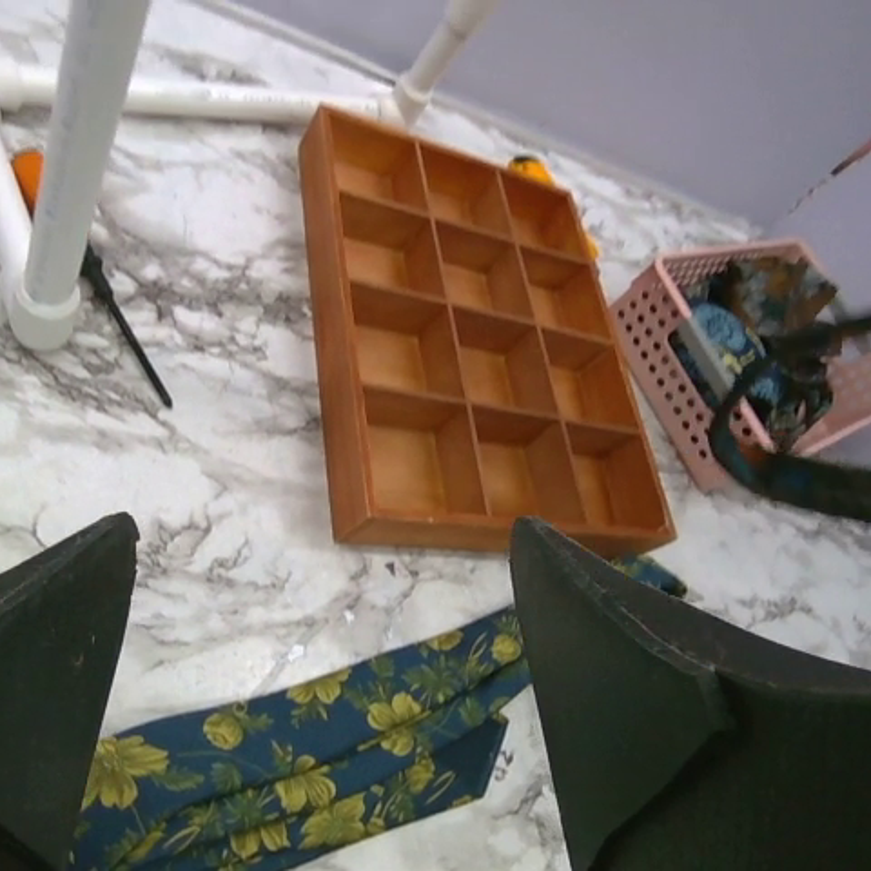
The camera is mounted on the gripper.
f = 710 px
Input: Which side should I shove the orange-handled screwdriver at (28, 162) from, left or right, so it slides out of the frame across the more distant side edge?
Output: left
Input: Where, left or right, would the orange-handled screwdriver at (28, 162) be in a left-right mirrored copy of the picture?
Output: right
